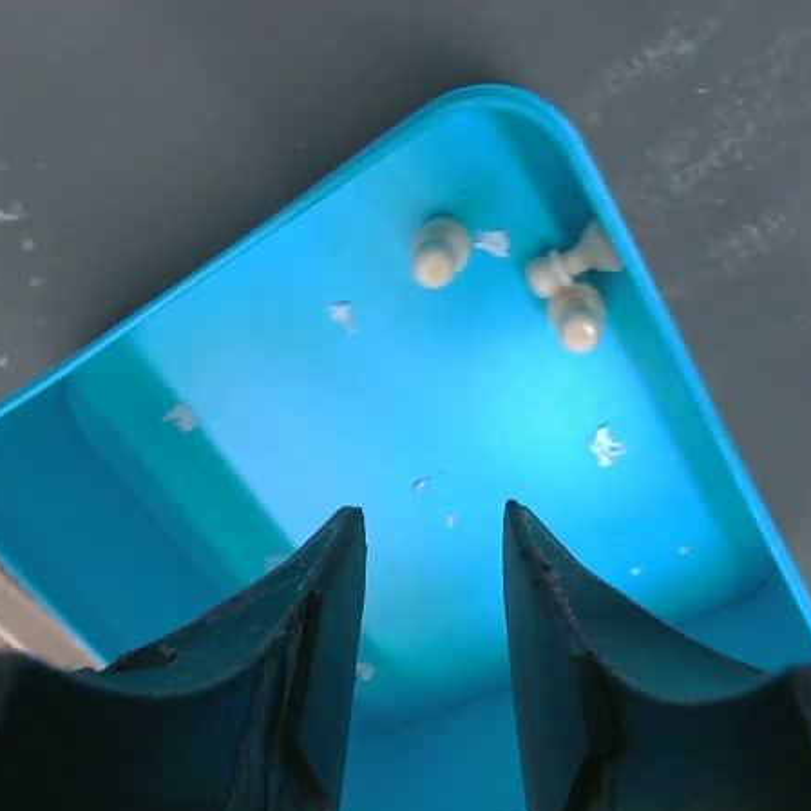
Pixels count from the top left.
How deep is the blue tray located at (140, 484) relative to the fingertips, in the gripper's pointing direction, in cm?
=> 6.1 cm.
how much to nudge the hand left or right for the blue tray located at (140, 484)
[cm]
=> Left by 10.4 cm.
